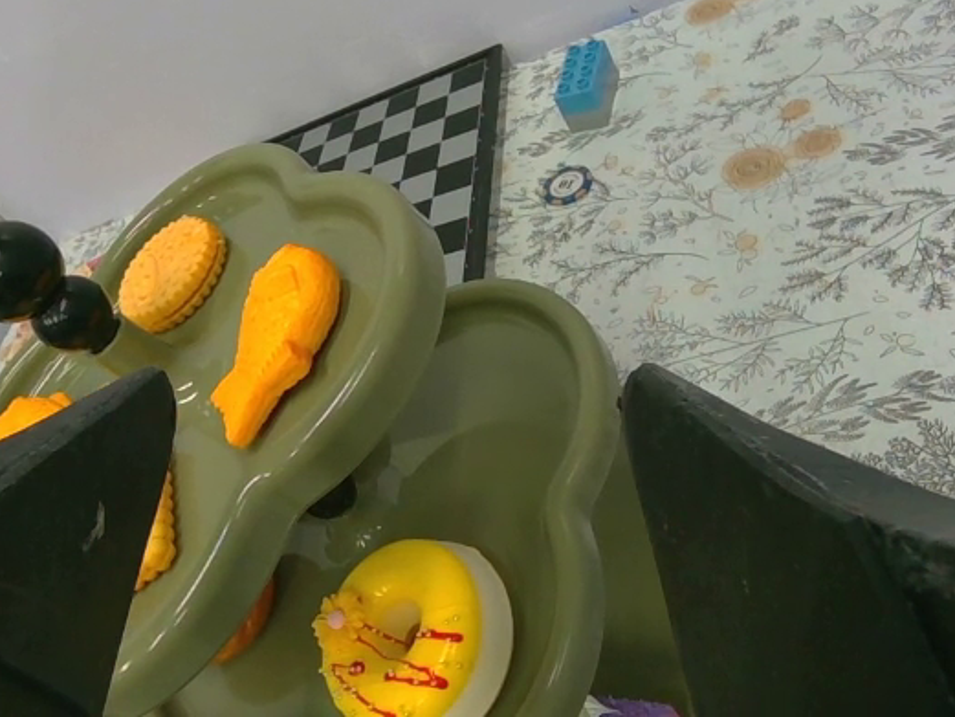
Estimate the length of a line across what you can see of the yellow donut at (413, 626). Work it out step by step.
Actual size ≈ 6.8 cm
Edge pixels: (314, 628), (512, 628)
Size in the image = 512 − 314 = 198 px
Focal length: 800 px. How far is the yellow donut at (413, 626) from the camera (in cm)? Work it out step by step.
Distance from the camera = focal length × actual size / size in the image = 800 × 6.8 / 198 = 27.5 cm
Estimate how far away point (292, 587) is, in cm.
32.3
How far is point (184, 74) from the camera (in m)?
0.833
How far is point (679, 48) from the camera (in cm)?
64.7
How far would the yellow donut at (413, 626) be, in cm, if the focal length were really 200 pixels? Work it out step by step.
Distance from the camera = focal length × actual size / size in the image = 200 × 6.8 / 198 = 6.9 cm
